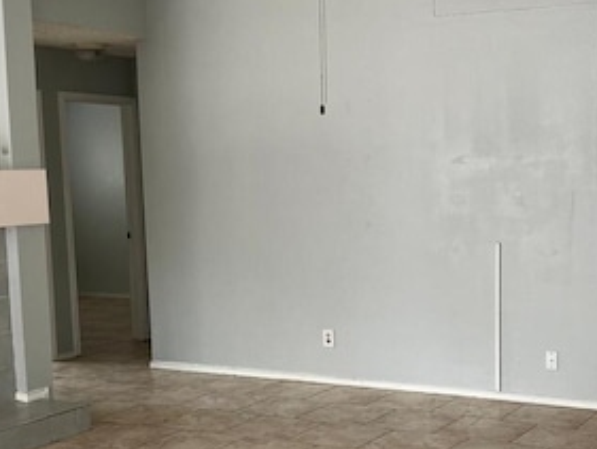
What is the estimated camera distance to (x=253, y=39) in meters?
6.56

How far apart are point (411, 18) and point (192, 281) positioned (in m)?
2.40

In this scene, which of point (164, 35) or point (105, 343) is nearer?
point (164, 35)

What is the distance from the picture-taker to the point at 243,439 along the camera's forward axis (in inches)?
201

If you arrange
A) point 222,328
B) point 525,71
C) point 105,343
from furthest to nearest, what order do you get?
1. point 105,343
2. point 222,328
3. point 525,71

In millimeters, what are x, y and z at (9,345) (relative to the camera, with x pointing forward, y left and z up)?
(5593, 1615, -687)

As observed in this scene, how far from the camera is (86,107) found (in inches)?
461

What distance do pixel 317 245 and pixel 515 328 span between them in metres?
1.44

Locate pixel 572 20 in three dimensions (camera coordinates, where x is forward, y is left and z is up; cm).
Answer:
(538, -153, 113)

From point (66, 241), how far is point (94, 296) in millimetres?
3400

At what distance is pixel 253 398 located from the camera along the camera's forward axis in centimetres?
604

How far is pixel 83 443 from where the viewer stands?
5.16 m

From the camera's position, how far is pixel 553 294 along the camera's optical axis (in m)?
5.51

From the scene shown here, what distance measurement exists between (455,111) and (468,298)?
113cm

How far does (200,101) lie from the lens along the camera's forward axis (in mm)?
6797

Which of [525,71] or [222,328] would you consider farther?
[222,328]

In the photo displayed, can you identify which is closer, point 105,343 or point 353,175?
point 353,175

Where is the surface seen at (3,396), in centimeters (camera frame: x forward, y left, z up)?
(554, 164, -97)

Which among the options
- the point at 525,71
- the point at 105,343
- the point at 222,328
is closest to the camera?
the point at 525,71

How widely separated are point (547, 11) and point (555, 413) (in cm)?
227

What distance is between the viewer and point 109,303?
10.9 meters

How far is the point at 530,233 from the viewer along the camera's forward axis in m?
5.58

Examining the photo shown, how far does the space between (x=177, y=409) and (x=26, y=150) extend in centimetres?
173
